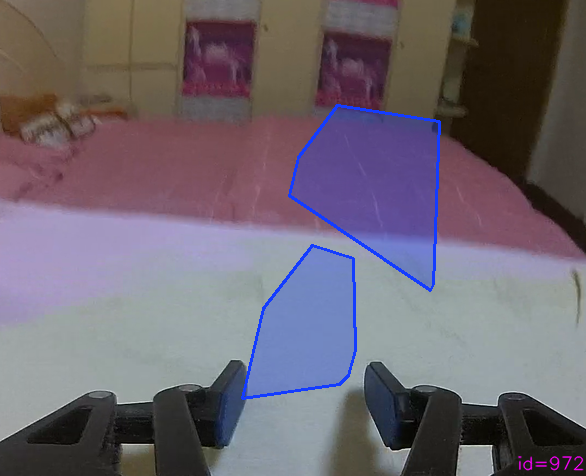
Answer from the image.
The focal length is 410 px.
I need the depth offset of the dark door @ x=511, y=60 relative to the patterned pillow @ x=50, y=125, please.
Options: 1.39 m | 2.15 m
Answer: 1.39 m
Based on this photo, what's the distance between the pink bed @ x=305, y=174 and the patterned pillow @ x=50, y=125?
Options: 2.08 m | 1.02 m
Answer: 1.02 m
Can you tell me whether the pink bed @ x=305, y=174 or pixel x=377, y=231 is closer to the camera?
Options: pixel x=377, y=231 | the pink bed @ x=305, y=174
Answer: pixel x=377, y=231
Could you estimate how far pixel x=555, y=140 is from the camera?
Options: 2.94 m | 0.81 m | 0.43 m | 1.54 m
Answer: 2.94 m
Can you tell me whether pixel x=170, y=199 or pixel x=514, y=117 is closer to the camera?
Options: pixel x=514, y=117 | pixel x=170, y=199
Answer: pixel x=170, y=199
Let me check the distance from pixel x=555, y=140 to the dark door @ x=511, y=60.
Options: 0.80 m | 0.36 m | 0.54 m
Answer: 0.80 m
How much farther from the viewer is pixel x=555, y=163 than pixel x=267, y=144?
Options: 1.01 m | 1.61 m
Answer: 1.61 m
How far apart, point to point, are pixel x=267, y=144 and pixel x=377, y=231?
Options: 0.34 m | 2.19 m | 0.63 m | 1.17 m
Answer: 0.63 m
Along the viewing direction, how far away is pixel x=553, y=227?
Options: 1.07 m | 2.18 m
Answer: 1.07 m
